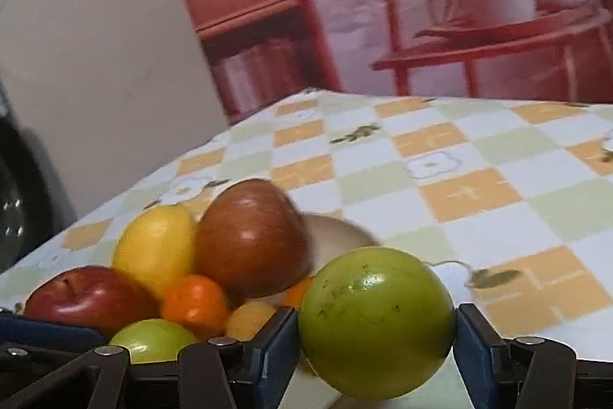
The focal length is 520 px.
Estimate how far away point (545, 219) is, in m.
0.285
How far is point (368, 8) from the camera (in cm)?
83.5
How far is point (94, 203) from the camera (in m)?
1.263
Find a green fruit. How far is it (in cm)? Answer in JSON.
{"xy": [377, 322], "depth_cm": 12.9}
